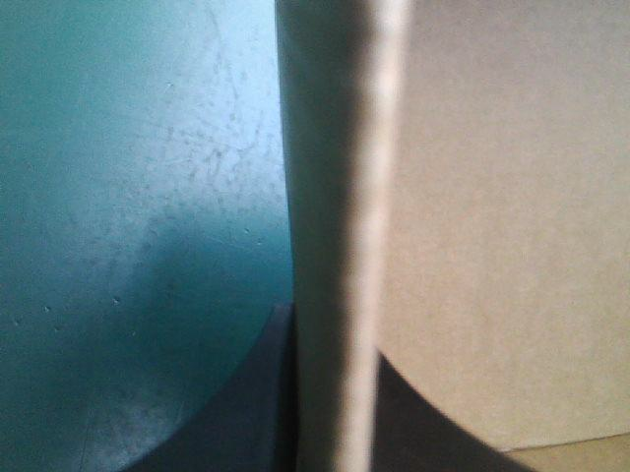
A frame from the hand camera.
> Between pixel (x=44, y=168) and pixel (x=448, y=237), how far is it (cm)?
19.5 cm
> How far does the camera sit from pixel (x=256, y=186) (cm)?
28.3 cm
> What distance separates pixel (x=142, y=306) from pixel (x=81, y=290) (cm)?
3.0 cm
